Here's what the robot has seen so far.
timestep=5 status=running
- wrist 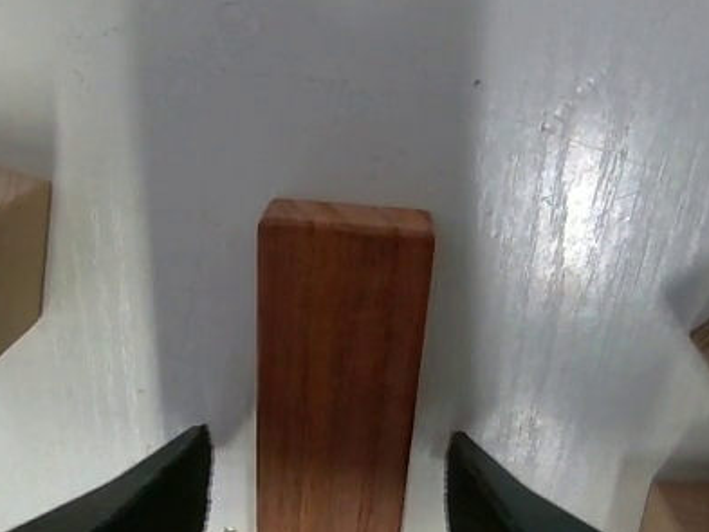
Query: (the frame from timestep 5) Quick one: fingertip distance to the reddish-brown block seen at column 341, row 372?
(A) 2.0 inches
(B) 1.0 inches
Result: B
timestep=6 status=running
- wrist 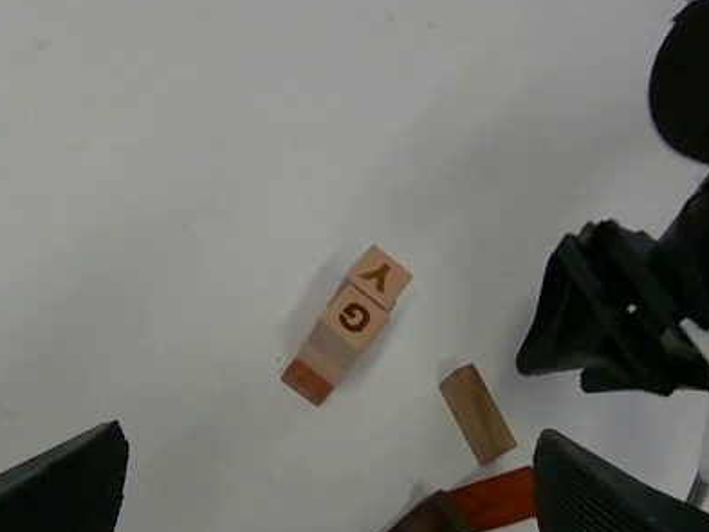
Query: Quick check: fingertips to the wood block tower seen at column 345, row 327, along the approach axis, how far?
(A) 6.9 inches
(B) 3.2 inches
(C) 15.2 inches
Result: A
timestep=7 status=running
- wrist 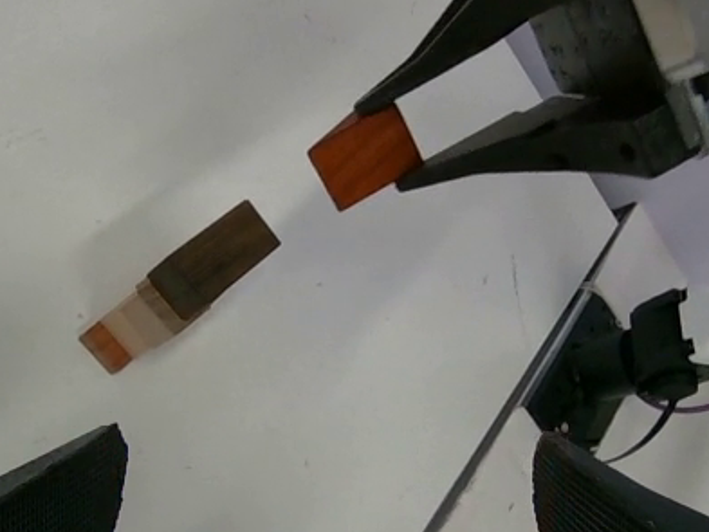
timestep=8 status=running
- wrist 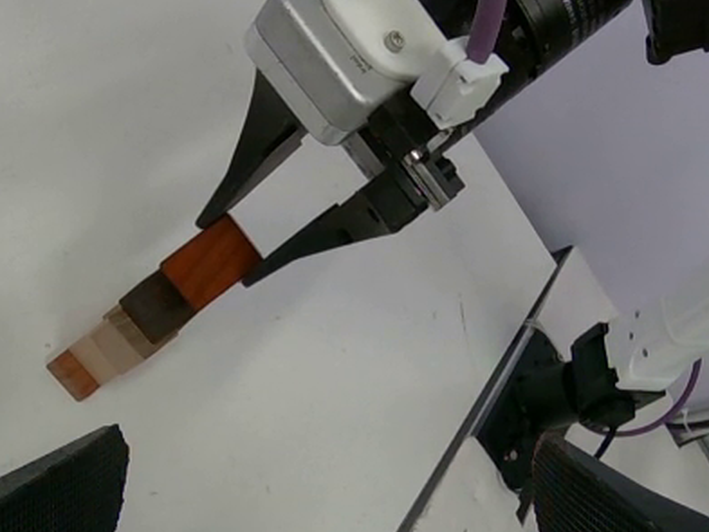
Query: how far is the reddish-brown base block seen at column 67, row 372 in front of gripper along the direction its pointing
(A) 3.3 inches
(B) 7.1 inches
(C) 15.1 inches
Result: B
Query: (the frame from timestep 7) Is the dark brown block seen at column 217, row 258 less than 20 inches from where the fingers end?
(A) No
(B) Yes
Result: B
